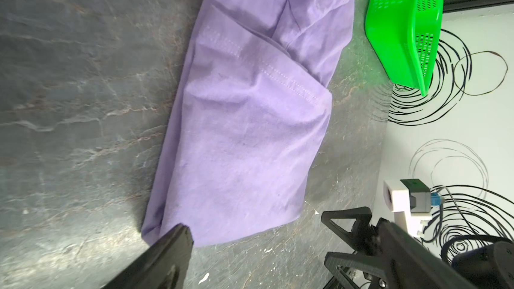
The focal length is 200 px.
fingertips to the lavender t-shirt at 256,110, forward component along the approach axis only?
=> ~110 mm
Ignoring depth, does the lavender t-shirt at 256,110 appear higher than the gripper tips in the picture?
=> yes
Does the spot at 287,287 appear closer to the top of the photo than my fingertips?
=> no
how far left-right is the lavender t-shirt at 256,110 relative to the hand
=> 26 mm to the left
